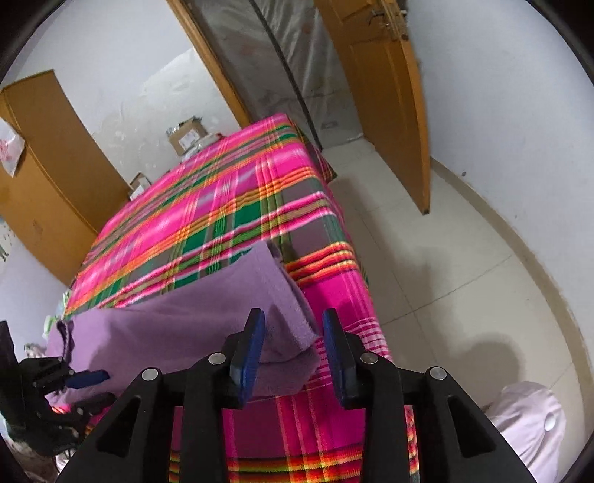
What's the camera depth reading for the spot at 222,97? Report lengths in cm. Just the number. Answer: 111
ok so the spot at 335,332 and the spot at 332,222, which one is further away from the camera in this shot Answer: spot at 332,222
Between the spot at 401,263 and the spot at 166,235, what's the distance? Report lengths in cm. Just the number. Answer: 89
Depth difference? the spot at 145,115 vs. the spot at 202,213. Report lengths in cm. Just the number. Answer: 72
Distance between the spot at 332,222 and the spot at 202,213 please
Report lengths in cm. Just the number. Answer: 20
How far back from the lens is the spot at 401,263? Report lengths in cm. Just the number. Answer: 92
